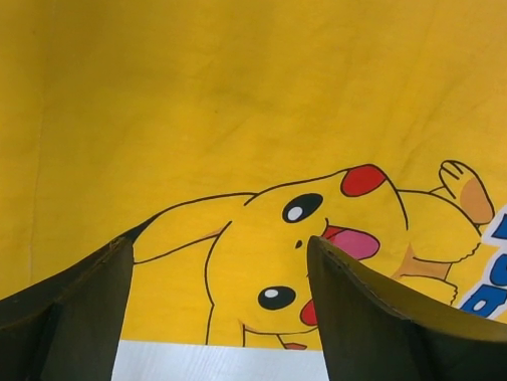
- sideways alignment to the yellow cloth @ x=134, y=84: Left: 4.7 cm
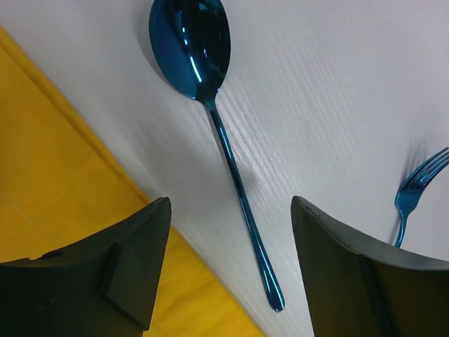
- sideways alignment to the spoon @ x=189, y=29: Left: 1.8 cm
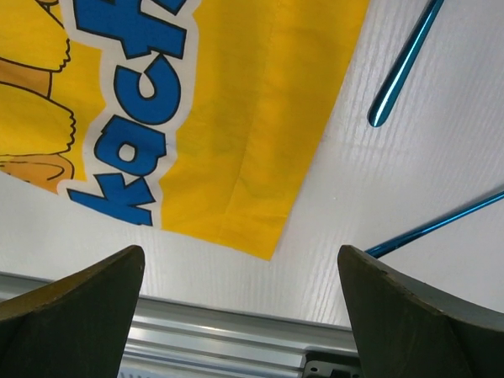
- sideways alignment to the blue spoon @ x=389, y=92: Right: 8.5 cm
